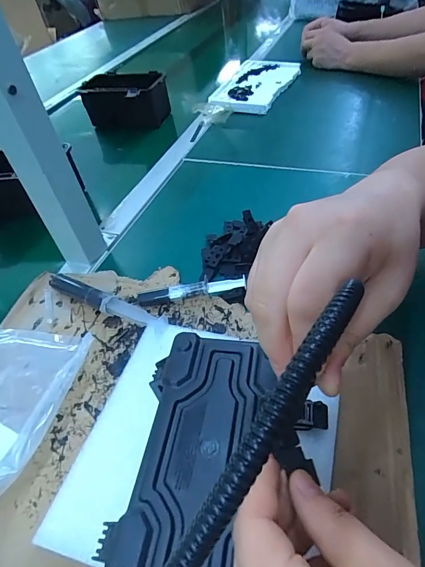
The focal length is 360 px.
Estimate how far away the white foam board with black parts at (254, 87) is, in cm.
81.0
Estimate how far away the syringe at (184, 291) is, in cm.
41.5
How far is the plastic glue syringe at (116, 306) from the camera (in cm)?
41.1
